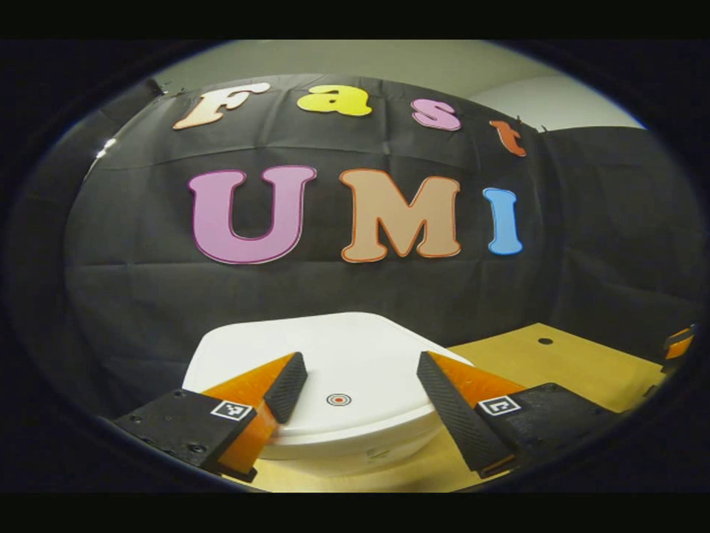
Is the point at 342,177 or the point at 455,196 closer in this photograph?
the point at 342,177

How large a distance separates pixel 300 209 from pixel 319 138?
0.227m

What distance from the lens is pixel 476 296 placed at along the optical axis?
0.674 m

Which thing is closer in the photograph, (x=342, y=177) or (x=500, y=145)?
(x=342, y=177)

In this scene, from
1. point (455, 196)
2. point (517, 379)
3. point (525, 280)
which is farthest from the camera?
point (525, 280)

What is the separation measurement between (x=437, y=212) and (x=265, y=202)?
452 millimetres

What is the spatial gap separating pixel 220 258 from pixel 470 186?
0.737m

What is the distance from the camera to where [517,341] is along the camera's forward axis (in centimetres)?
62.1

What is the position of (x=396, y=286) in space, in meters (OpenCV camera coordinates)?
(0.109, 0.061, 0.610)

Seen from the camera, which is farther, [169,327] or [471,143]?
[471,143]

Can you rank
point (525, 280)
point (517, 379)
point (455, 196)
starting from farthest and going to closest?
point (525, 280), point (455, 196), point (517, 379)

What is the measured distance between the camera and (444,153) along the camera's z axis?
596mm

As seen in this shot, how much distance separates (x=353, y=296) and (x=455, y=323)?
0.358 metres

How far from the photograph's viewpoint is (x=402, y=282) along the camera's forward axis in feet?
2.009

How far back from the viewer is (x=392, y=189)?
566 mm

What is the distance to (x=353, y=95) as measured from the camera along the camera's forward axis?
54.2 cm

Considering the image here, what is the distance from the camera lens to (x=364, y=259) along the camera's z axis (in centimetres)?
57.6

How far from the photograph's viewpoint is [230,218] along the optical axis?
0.490 m

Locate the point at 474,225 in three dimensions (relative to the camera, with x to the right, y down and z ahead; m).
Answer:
(0.366, -0.144, 0.639)

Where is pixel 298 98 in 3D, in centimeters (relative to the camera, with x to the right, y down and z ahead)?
(-17.1, -56.6, 50.6)

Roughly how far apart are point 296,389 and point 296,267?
43.8 centimetres

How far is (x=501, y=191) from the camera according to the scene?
0.639 meters

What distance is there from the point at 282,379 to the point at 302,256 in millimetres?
451
